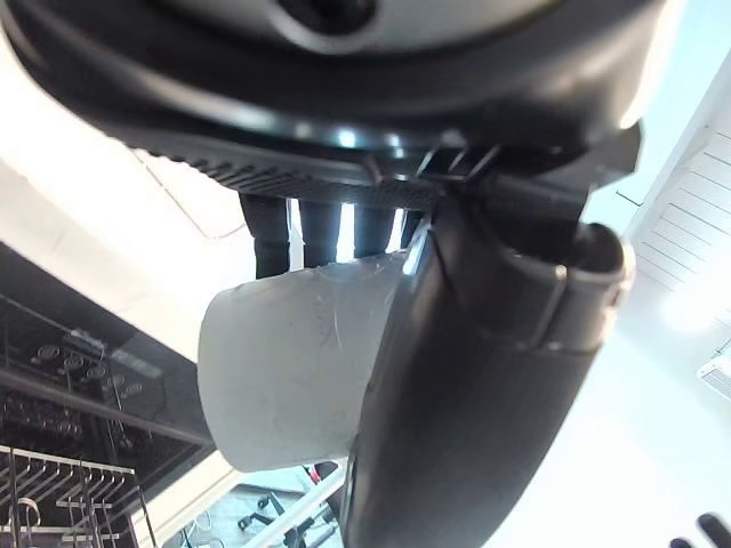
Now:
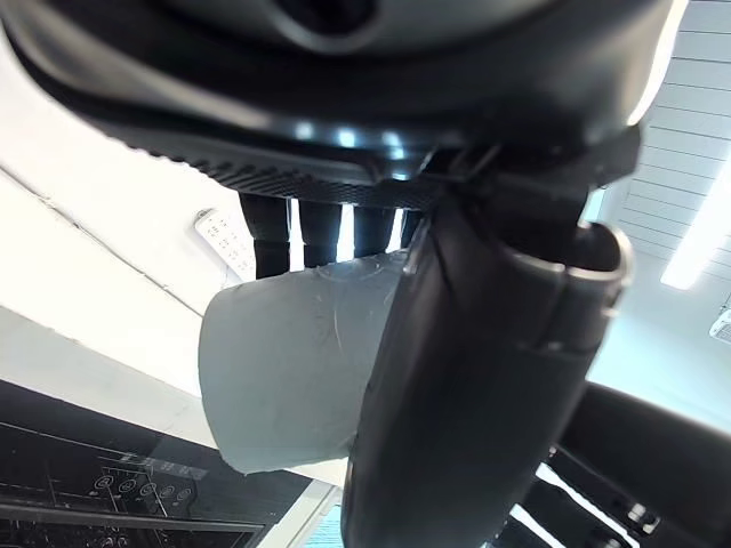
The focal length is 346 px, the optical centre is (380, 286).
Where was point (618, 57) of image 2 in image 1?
on the gripper
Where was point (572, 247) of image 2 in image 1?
on the gripper
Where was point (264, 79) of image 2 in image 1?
on the gripper
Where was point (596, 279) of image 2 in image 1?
on the gripper
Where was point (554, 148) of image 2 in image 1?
on the gripper
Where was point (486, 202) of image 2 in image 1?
on the gripper
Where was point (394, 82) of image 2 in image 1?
on the gripper
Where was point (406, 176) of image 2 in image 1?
on the gripper
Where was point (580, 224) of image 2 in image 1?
on the gripper
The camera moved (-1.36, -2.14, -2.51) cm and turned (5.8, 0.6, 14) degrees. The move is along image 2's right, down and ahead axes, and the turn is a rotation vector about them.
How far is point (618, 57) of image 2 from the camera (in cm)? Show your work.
Match in image 1: it moves with the camera, so can't triangulate
Depth ≈ 4.2 cm
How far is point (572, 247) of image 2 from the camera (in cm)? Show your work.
Match in image 1: it moves with the camera, so can't triangulate
Depth ≈ 5.2 cm
